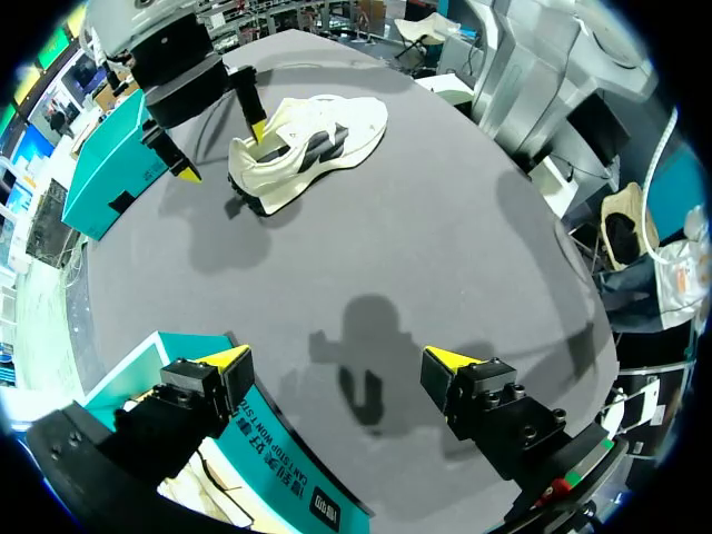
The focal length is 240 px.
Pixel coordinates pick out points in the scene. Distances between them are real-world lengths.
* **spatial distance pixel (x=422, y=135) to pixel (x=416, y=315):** 32.9 cm
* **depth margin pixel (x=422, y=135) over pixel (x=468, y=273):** 7.2 cm
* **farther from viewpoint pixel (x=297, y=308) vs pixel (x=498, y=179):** pixel (x=498, y=179)
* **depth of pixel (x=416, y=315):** 29.6 cm
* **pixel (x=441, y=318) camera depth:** 29.4 cm
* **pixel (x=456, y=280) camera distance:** 30.7 cm
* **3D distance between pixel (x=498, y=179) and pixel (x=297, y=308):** 41.7 cm
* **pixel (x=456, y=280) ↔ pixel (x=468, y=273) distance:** 2.5 cm
